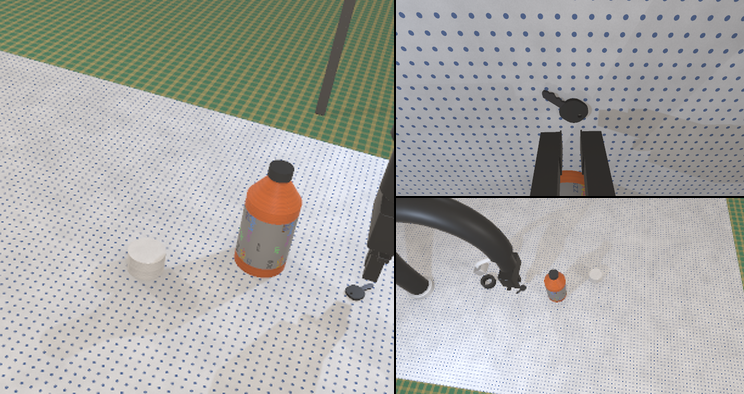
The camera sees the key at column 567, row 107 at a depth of 15 cm.
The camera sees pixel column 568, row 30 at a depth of 11 cm.
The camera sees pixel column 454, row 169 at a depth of 21 cm.
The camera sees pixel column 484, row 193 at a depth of 24 cm.
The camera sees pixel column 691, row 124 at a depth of 16 cm.
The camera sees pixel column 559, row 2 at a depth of 10 cm.
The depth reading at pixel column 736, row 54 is 12 cm.
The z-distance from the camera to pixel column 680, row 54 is 12 cm.
